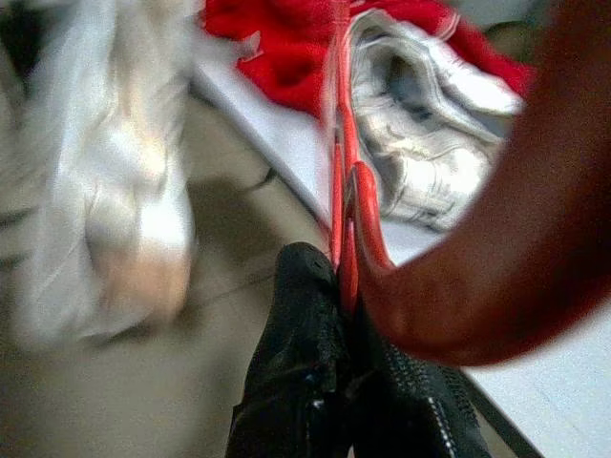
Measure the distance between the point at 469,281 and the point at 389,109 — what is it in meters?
0.326

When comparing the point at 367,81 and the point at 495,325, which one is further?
the point at 367,81

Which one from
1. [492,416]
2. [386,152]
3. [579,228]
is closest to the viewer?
[579,228]

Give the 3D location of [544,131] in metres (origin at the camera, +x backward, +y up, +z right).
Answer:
(-0.063, 0.016, 0.039)

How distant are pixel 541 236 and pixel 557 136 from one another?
0.053 feet

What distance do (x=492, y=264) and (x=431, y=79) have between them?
0.319 m

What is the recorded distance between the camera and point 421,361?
69 millimetres

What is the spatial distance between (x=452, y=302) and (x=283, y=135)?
0.919ft

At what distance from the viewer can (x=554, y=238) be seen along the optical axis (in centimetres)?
6.1

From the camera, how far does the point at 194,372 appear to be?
0.861m

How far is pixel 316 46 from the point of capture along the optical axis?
36.0 cm

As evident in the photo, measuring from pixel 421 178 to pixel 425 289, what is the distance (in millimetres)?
227

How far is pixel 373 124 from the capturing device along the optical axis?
0.342 meters

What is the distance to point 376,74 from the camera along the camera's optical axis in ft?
1.230

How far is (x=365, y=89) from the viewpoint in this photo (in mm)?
367

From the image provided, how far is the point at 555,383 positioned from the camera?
0.253m

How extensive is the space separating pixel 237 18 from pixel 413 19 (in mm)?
177

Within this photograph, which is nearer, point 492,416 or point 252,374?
point 252,374

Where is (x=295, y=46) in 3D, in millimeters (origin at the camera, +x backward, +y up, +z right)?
(-362, 169, -8)

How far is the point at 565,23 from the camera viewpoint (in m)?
0.060

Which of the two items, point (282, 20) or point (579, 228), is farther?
point (282, 20)

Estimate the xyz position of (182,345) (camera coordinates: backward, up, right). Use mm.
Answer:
(-886, -274, -277)

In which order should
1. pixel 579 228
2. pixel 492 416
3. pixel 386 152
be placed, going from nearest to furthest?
pixel 579 228 → pixel 492 416 → pixel 386 152
